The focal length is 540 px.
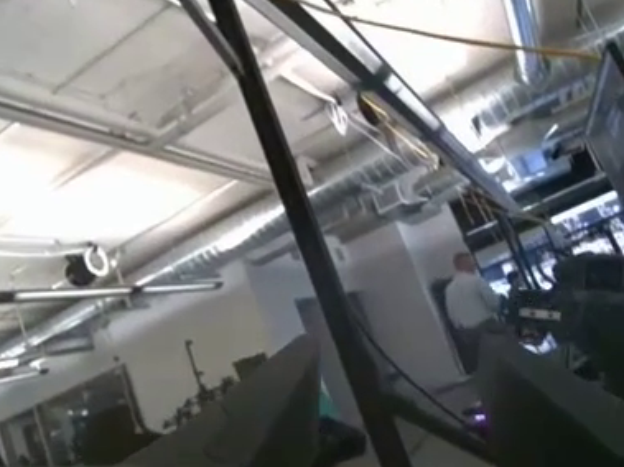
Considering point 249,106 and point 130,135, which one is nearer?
point 249,106

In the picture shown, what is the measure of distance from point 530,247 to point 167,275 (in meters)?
3.543

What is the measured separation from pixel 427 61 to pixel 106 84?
209.8 centimetres

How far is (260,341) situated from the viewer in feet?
17.403

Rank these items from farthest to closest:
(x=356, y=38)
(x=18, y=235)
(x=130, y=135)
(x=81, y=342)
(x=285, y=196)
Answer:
1. (x=81, y=342)
2. (x=18, y=235)
3. (x=130, y=135)
4. (x=356, y=38)
5. (x=285, y=196)

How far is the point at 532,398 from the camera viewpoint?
81 millimetres

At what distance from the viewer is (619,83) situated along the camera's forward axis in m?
0.974

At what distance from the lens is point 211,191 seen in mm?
4786

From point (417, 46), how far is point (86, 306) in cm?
373.2

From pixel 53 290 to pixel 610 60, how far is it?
178.49 inches

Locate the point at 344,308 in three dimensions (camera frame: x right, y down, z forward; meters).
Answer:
(0.053, 0.117, 0.827)

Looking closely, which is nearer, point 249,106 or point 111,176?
point 249,106

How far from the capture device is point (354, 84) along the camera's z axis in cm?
264.9

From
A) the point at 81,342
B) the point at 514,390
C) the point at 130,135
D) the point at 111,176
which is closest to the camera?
the point at 514,390

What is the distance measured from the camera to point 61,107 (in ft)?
10.490

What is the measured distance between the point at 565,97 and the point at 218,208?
3.269 meters

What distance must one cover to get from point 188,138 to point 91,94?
77.4cm

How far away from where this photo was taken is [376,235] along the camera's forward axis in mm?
5381

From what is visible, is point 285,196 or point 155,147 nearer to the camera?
point 285,196

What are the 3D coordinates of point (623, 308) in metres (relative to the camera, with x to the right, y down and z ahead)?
(0.328, 0.079, 0.529)

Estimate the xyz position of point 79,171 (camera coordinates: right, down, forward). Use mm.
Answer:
(-1564, -413, 3774)

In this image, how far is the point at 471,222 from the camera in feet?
16.257

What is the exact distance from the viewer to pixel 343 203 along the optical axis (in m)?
5.033
